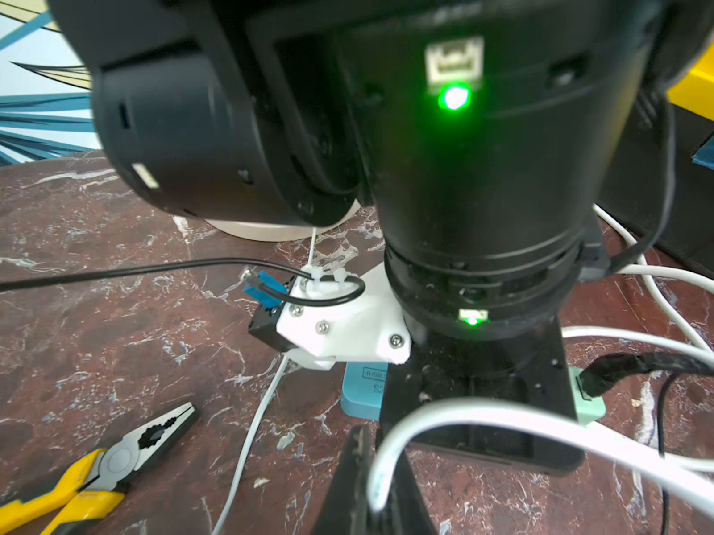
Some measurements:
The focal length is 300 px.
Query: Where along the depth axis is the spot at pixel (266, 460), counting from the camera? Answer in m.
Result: 0.204 m
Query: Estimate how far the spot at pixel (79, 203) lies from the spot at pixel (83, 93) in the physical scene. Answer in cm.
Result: 13.9 cm
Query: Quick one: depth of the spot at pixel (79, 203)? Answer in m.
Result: 0.330 m
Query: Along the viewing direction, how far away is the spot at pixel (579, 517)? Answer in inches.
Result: 7.6 in
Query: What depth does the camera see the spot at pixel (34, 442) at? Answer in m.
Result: 0.204 m
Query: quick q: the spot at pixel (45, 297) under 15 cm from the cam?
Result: no
